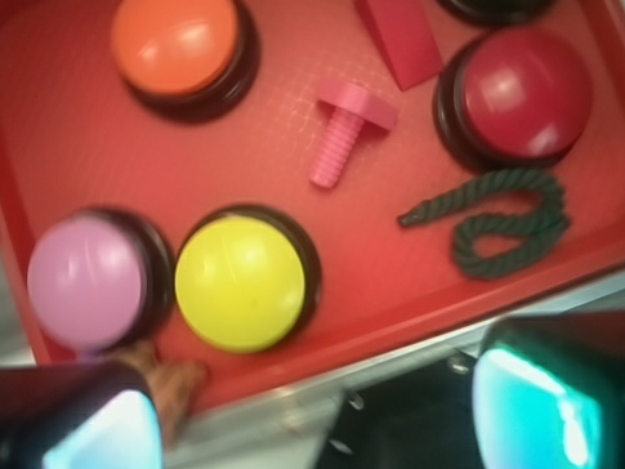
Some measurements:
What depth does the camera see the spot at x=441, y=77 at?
About 9.5 inches.
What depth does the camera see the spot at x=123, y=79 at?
About 10.2 inches.
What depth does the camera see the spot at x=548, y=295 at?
About 9.5 inches.
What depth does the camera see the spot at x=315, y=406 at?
About 9.7 inches.
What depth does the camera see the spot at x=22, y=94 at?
About 10.5 inches.
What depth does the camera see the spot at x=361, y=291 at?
About 9.9 inches.
